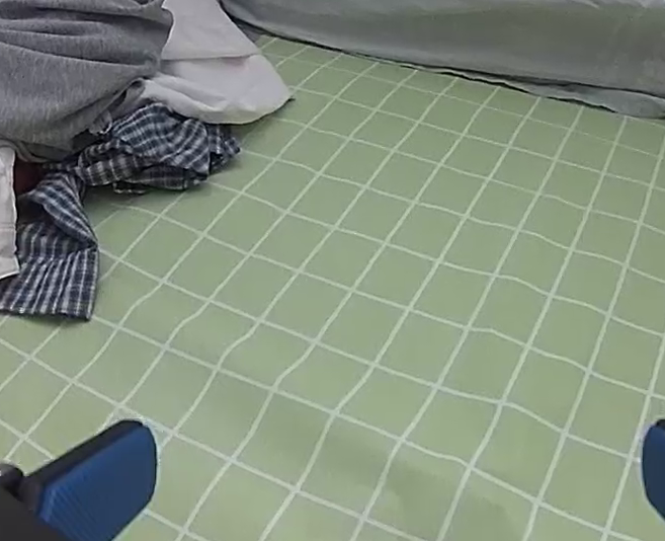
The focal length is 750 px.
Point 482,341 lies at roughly 43.5 cm from the camera.
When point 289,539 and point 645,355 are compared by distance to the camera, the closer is point 289,539.
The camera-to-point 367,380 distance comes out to 42.1 cm.
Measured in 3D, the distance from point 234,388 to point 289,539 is 10.0 cm.
